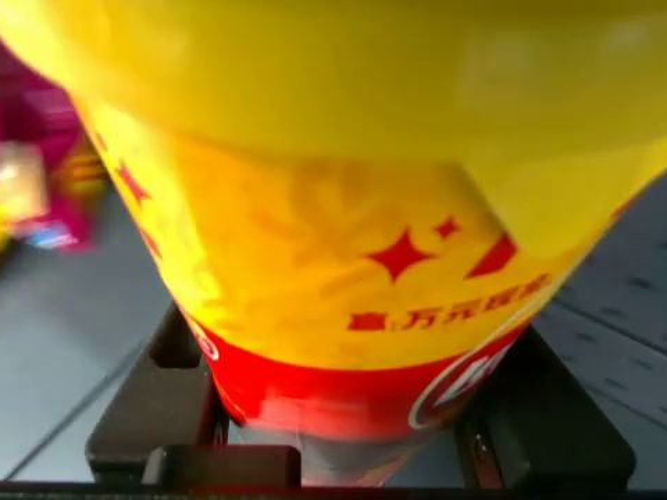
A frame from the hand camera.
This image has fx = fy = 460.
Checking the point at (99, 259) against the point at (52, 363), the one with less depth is the point at (52, 363).
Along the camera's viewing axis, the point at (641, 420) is 26 cm out.
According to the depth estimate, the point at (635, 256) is 20 cm from the camera.
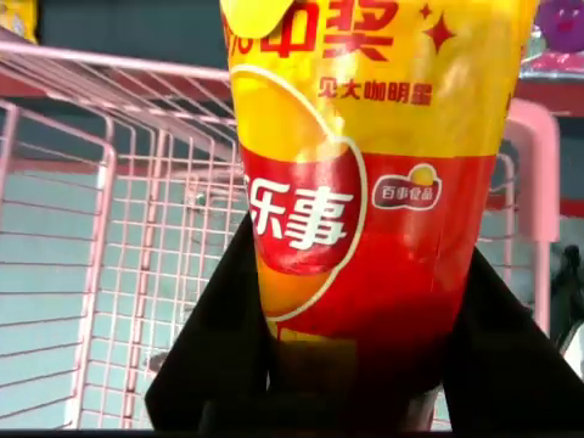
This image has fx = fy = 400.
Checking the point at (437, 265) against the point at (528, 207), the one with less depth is the point at (437, 265).
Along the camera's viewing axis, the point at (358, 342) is 6 cm out.
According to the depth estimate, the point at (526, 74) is 40 cm from the camera.
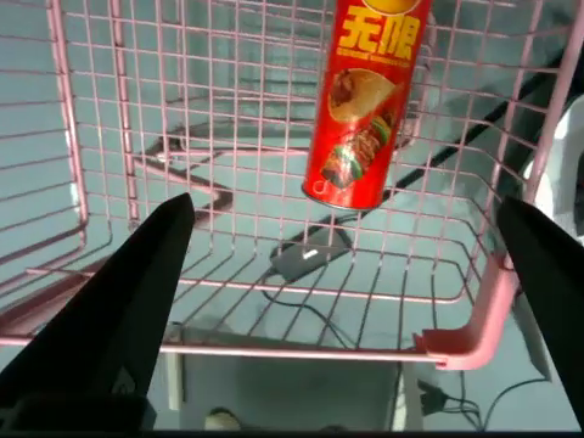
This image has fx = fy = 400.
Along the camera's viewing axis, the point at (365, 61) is 26 cm out.
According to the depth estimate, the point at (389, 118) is 27 cm from the camera.
